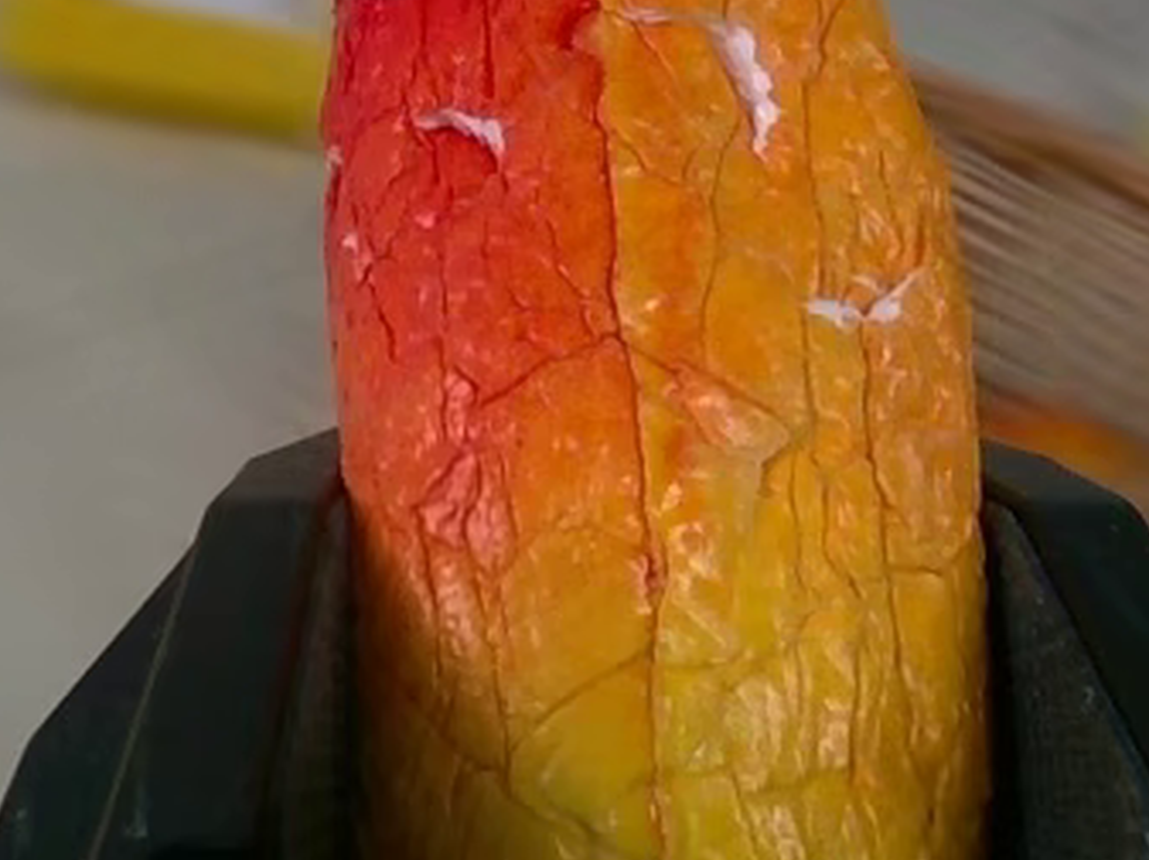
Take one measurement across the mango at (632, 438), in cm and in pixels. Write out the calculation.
Physical span ≈ 3.5 cm
Edges: (342, 450), (976, 425)
Span in the image = √((976 − 342)² + (450 − 425)²) = 634 px
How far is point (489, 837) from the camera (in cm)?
6.7
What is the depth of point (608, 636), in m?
0.065
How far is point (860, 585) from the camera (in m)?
0.067
